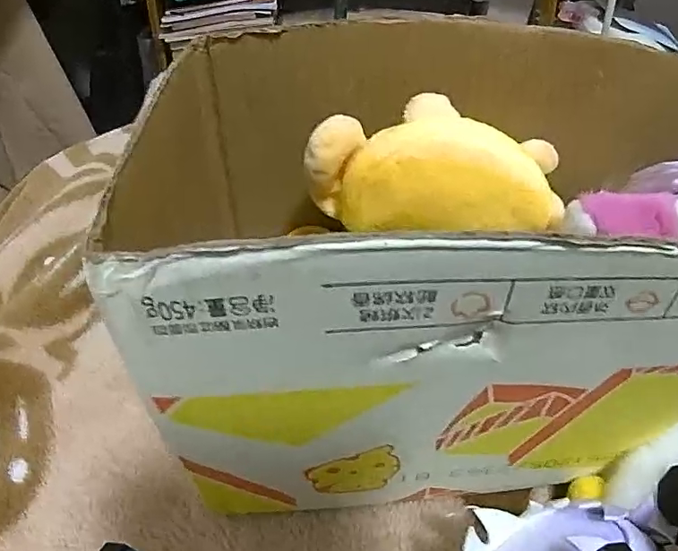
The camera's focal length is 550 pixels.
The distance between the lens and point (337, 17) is 79.7 centimetres.
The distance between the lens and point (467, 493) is 16.8 centimetres.
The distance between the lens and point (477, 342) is 11.4 centimetres.
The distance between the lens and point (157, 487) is 18.5 centimetres.
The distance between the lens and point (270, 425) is 13.1 centimetres.
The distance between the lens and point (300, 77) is 21.4 centimetres.
